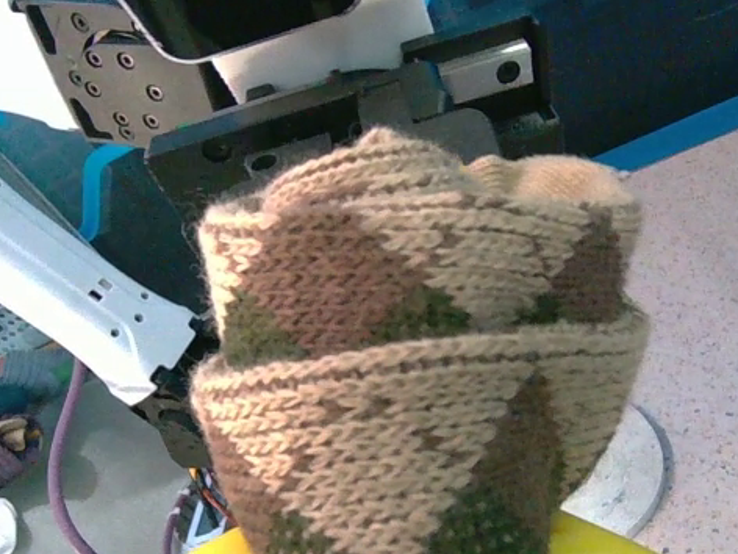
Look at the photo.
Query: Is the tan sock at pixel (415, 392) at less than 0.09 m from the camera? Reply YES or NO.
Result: YES
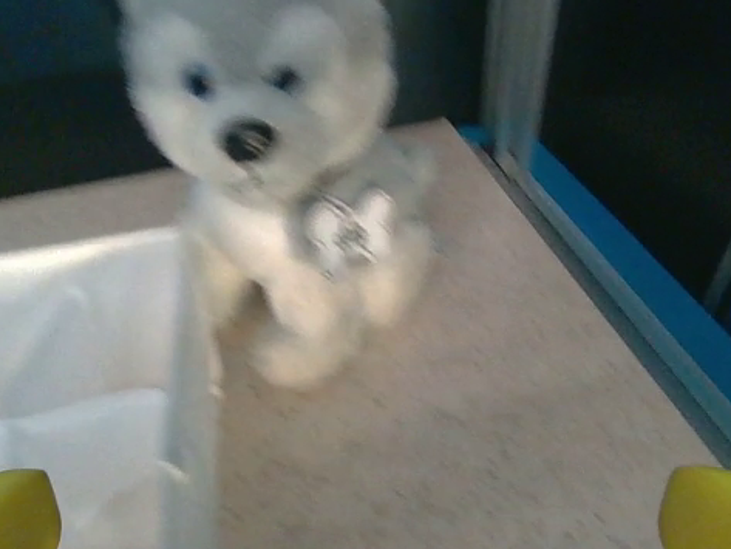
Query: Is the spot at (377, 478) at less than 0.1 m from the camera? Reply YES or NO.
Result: NO
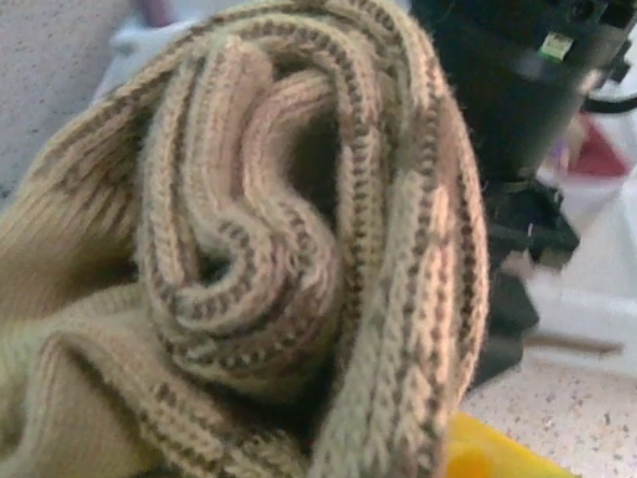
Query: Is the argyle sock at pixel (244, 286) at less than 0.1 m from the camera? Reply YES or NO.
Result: YES
